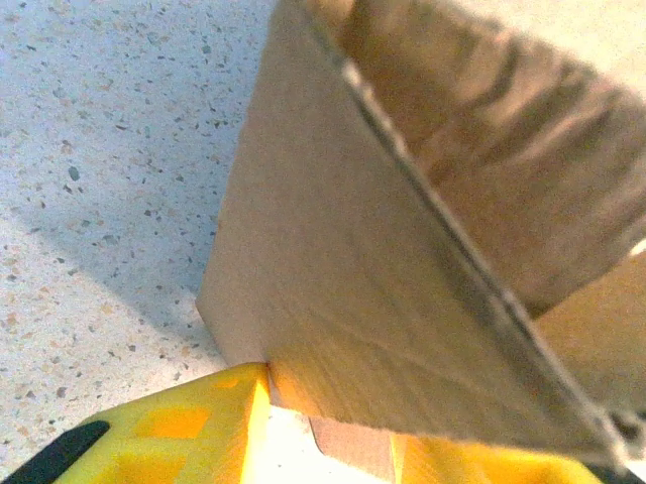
The end effector reaches the cardboard at (353, 279) with its fingertips after moving 0 cm right, 4 cm up and 2 cm back.
